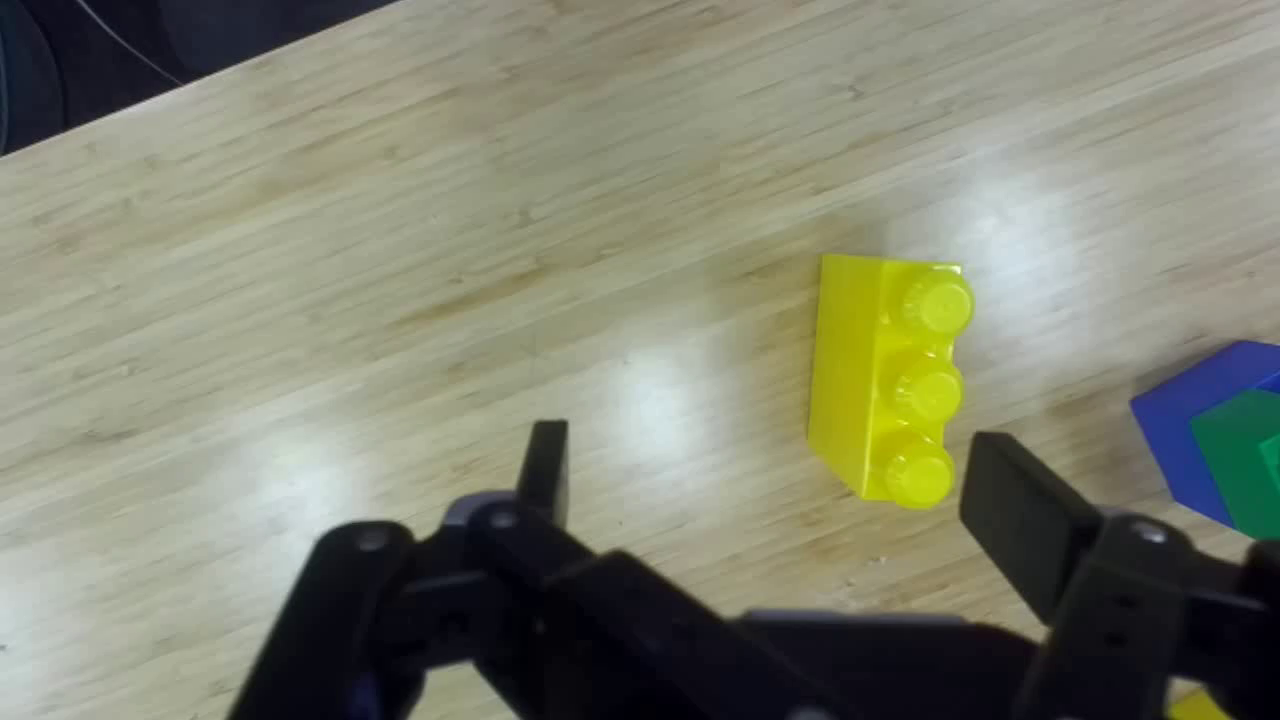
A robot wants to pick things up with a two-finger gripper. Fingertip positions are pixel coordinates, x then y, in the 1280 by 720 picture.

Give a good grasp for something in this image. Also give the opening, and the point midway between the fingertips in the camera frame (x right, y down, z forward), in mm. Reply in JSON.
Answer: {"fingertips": [[801, 375], [993, 374]], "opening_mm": 78, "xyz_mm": [103, 4, 294]}

